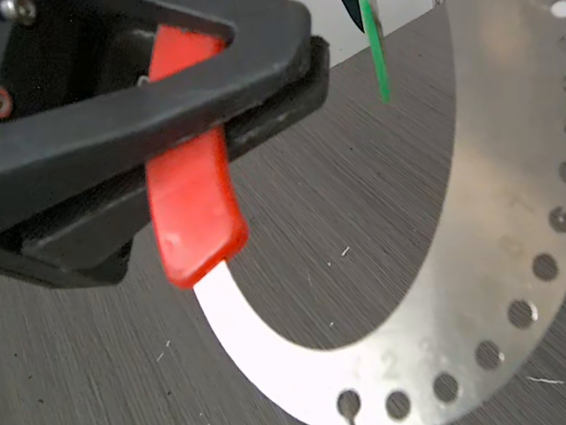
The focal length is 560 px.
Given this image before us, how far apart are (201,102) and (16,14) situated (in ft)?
0.151

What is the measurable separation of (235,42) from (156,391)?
386mm

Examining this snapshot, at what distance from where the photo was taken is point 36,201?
0.393ft

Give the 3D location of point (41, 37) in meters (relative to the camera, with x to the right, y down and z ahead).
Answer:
(-0.052, -0.037, 0.128)

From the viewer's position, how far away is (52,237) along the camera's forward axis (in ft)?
0.444

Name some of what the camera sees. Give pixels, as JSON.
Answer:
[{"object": "keyring", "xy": [516, 107]}]

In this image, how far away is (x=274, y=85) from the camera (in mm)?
110

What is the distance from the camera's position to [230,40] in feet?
0.392

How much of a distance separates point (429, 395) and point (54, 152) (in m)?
0.078

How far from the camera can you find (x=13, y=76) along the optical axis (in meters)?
0.122

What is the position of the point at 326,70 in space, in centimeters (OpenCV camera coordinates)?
(1.0, -2.9, 11.9)

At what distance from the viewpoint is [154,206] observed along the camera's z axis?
0.382 feet

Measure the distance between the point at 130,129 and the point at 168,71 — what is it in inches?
0.79

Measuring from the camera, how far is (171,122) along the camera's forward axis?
0.111m

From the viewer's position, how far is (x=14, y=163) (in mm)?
111
